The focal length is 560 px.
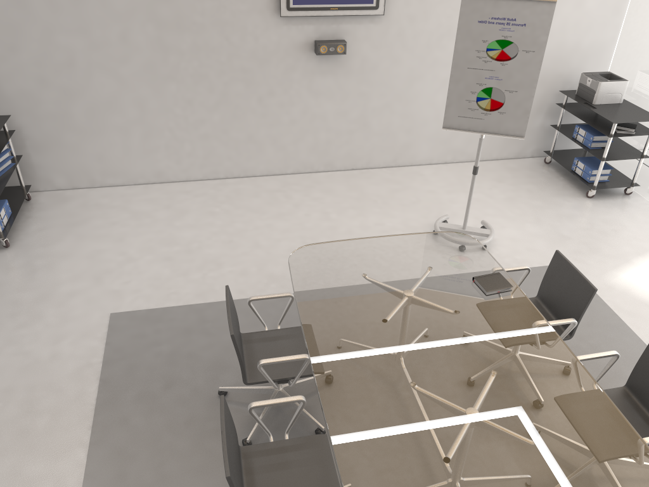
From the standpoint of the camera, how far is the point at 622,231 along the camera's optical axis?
5.39 m

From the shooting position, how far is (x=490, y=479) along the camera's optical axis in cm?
232

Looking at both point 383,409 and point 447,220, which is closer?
point 383,409

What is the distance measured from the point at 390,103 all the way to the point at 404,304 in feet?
10.9

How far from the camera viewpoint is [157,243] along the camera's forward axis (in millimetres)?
5007

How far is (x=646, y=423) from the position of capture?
294 centimetres

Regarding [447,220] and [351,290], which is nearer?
[351,290]

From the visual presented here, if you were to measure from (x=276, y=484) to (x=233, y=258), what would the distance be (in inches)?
99.0

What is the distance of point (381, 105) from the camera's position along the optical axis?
6003mm

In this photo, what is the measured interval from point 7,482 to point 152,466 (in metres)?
0.76

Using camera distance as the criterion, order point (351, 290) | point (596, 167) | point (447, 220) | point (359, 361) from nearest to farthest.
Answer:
point (359, 361) → point (351, 290) → point (447, 220) → point (596, 167)

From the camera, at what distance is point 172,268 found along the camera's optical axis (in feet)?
15.4

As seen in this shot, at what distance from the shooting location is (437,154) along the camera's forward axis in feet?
21.3

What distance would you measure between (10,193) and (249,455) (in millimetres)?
4082

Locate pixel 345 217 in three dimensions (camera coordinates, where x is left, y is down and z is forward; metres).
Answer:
(-0.21, -0.25, 5.46)

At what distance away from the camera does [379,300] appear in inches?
129

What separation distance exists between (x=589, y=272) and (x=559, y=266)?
56.7 inches

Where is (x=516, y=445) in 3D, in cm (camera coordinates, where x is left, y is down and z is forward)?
(-84, 88, 246)

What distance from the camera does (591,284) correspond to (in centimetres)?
332

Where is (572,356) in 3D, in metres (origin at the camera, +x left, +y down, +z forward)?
(-1.29, 0.59, 2.93)

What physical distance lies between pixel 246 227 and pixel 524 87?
267cm

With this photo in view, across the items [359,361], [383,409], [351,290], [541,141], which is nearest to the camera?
[383,409]

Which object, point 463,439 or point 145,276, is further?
point 145,276
